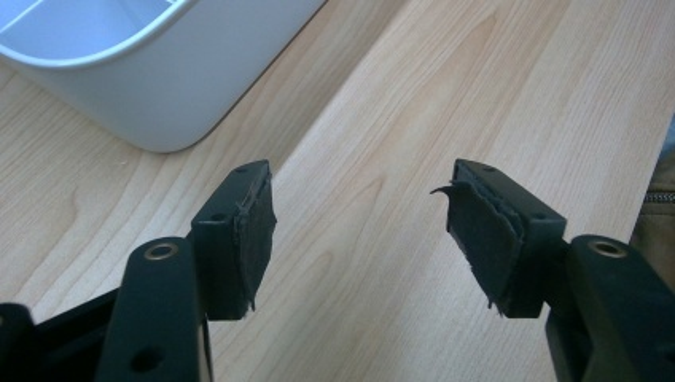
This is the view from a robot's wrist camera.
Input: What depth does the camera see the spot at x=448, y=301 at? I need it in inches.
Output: Relative to the camera, the spot at x=448, y=301 sits at a depth of 6.5 inches.
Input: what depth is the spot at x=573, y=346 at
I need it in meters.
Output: The depth of the spot at x=573, y=346 is 0.066 meters.
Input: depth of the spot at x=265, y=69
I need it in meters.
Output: The spot at x=265, y=69 has a depth from the camera of 0.205 meters.
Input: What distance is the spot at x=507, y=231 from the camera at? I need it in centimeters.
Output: The spot at x=507, y=231 is at a depth of 7.9 centimeters.
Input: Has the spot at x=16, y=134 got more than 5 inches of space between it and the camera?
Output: Yes.
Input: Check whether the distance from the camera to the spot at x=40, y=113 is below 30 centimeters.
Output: Yes.
